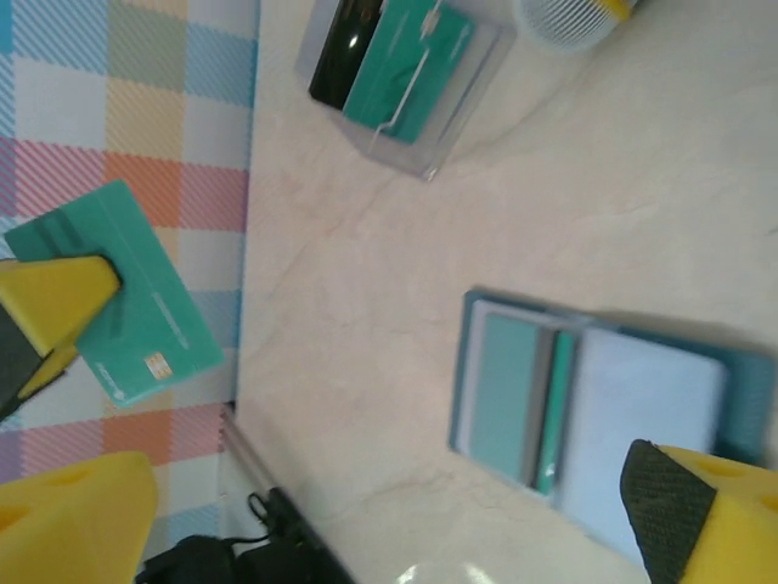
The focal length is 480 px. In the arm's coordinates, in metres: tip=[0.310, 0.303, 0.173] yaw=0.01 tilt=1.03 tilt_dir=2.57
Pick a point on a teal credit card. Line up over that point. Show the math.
Teal credit card: at (137, 305)
Spot straight below the gripper: (708, 392)
Error right in the image ~ -0.143 m
Error up in the image ~ 0.035 m
Image right, in the arm's axes = (cos(yaw), sin(yaw)) = (cos(0.01), sin(0.01)) = (1.000, 0.010)
Image up, in the arm's axes = (-sin(yaw), cos(yaw)) = (-0.010, 1.000)
Move = error right * image right + error up * image up = -0.143 * (1.000, 0.010) + 0.035 * (-0.010, 1.000) = (-0.143, 0.034) m
Target = tip + move = (0.310, 0.303) + (-0.143, 0.034) = (0.167, 0.337) m
Distance to move = sqrt((-0.143)**2 + 0.034**2) = 0.147 m
Lined up to begin with (within 0.02 m)? 0.147 >= 0.02, so no
